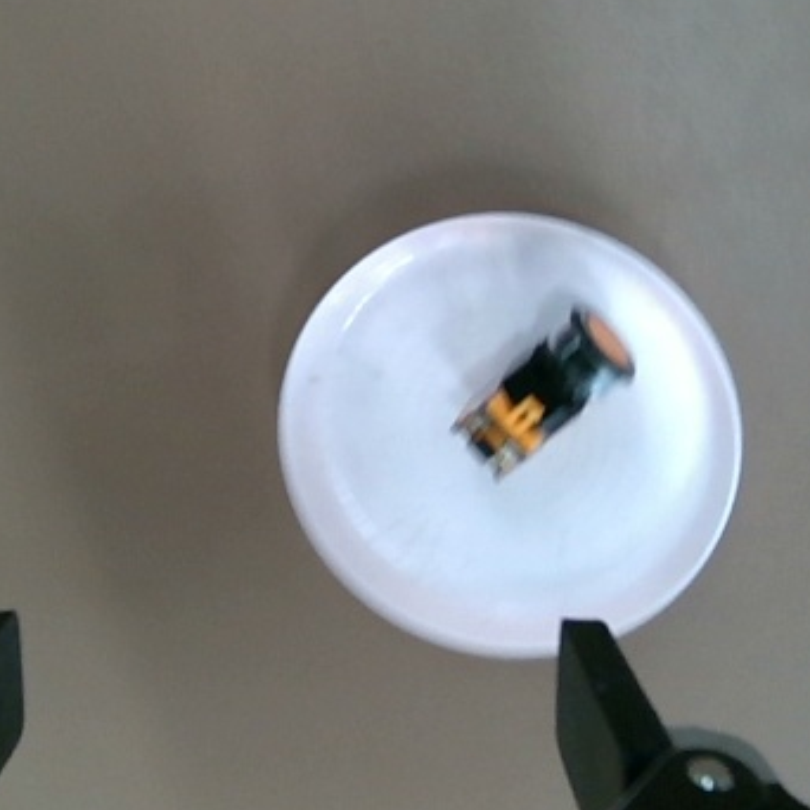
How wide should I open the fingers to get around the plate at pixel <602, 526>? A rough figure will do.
About 0.19 m, judging by the image.
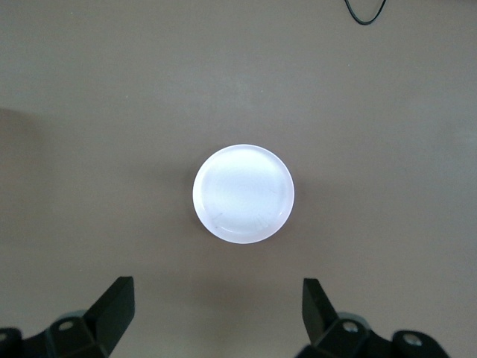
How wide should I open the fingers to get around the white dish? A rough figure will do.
About 0.18 m, judging by the image.
